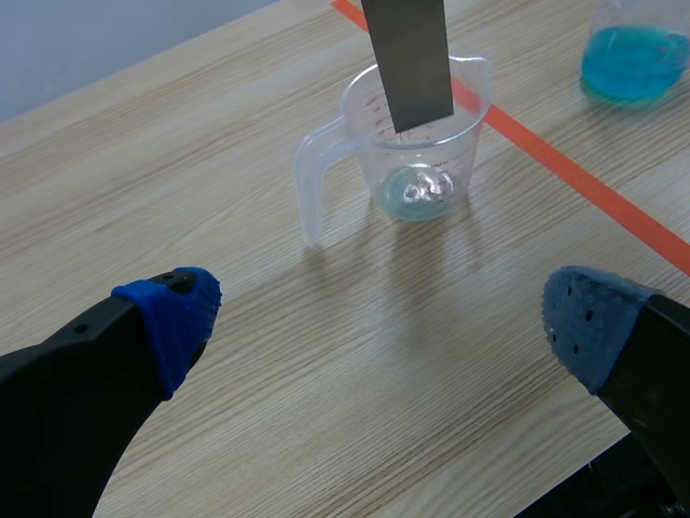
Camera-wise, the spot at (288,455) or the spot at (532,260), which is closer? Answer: spot at (288,455)
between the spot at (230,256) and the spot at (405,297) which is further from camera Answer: spot at (230,256)
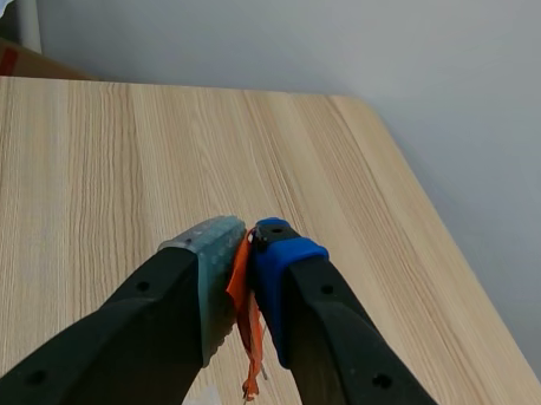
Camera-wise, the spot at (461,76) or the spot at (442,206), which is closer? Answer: spot at (461,76)
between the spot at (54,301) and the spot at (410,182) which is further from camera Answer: spot at (410,182)
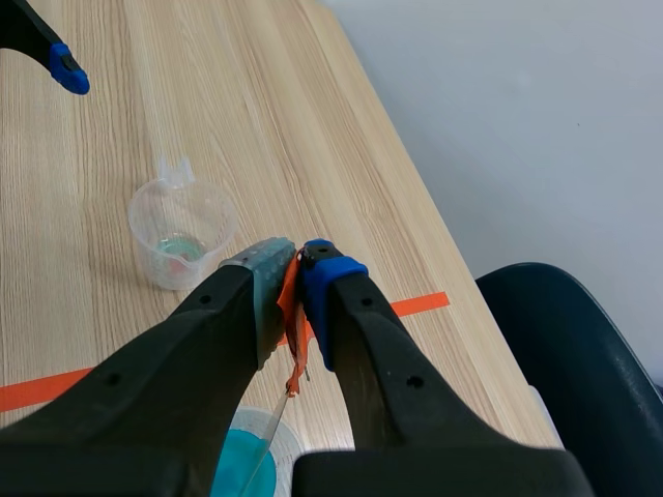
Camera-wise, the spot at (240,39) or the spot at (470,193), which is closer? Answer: spot at (240,39)
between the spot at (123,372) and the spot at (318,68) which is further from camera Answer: spot at (318,68)
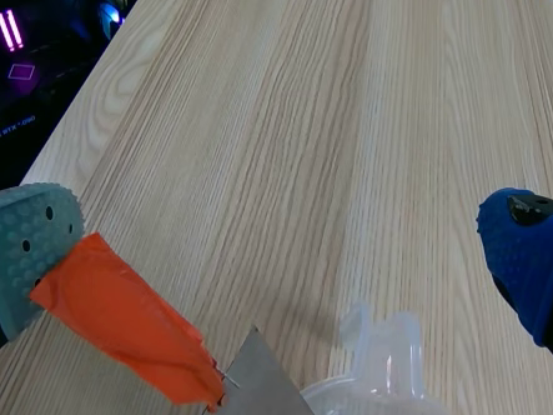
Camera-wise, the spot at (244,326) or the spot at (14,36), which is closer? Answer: spot at (244,326)
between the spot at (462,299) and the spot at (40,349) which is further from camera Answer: spot at (462,299)
